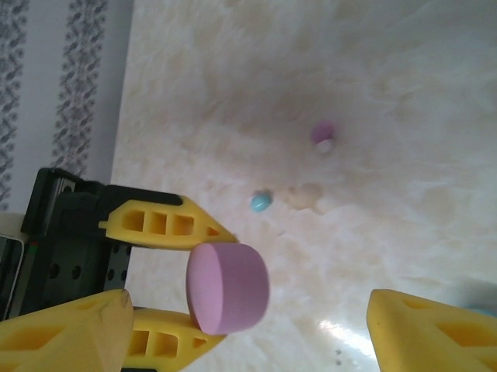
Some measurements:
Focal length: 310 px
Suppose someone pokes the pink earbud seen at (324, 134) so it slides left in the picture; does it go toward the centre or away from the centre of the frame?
toward the centre
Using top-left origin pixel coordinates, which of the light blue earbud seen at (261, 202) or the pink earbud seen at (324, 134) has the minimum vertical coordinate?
the pink earbud
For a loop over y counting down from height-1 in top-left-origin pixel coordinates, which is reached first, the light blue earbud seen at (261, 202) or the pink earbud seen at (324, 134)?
the light blue earbud
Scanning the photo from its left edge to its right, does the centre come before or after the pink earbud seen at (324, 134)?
before
